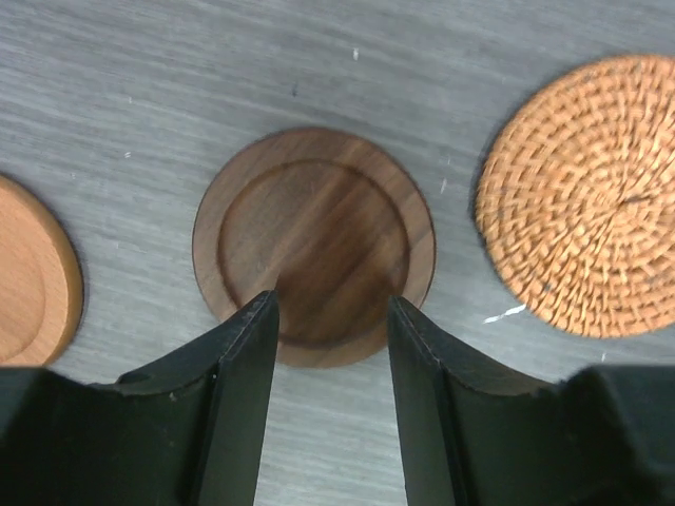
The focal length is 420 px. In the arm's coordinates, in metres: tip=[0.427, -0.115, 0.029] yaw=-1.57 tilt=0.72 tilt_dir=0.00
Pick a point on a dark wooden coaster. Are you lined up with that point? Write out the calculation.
Dark wooden coaster: at (314, 237)
Going straight down, the gripper lands at: (331, 296)
Error right in the image ~ -0.006 m
Error up in the image ~ 0.022 m
Image right, in the arm's axes = (cos(yaw), sin(yaw)) = (cos(-1.57), sin(-1.57)) = (0.001, -1.000)
Image up, in the arm's axes = (-sin(yaw), cos(yaw)) = (1.000, 0.001)
Move = error right * image right + error up * image up = -0.006 * (0.001, -1.000) + 0.022 * (1.000, 0.001) = (0.022, 0.006) m
New position = tip + move = (0.427, -0.115) + (0.022, 0.006) = (0.449, -0.109) m
Length of the move = sqrt(0.022**2 + 0.006**2) = 0.023 m
Lined up (within 0.02 m)? 0.023 >= 0.02, so no
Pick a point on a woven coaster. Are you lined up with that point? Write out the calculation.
Woven coaster: at (580, 195)
Going straight down, the gripper lands at: (331, 296)
Error right in the image ~ 0.088 m
Error up in the image ~ 0.039 m
Image right, in the arm's axes = (cos(yaw), sin(yaw)) = (cos(-1.57), sin(-1.57)) = (0.001, -1.000)
Image up, in the arm's axes = (-sin(yaw), cos(yaw)) = (1.000, 0.001)
Move = error right * image right + error up * image up = 0.088 * (0.001, -1.000) + 0.039 * (1.000, 0.001) = (0.039, -0.088) m
New position = tip + move = (0.427, -0.115) + (0.039, -0.088) = (0.466, -0.203) m
Length of the move = sqrt(0.039**2 + (-0.088)**2) = 0.096 m
Lined up (within 0.02 m)? 0.096 >= 0.02, so no
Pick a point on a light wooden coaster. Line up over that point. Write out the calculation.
Light wooden coaster: at (32, 285)
Going straight down, the gripper lands at: (331, 296)
Error right in the image ~ -0.116 m
Error up in the image ~ 0.003 m
Image right, in the arm's axes = (cos(yaw), sin(yaw)) = (cos(-1.57), sin(-1.57)) = (0.001, -1.000)
Image up, in the arm's axes = (-sin(yaw), cos(yaw)) = (1.000, 0.001)
Move = error right * image right + error up * image up = -0.116 * (0.001, -1.000) + 0.003 * (1.000, 0.001) = (0.003, 0.116) m
New position = tip + move = (0.427, -0.115) + (0.003, 0.116) = (0.430, 0.001) m
Length of the move = sqrt(0.003**2 + 0.116**2) = 0.116 m
Lined up to begin with (within 0.02 m)? 0.116 >= 0.02, so no
